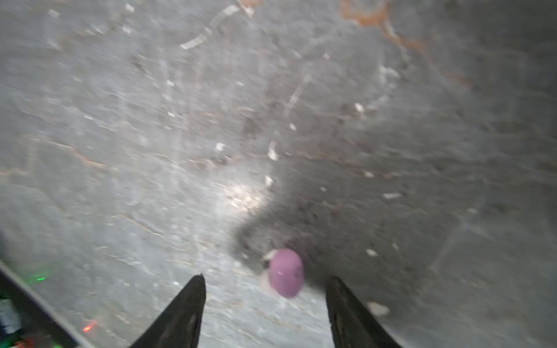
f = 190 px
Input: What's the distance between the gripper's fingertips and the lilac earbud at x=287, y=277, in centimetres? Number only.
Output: 1.0
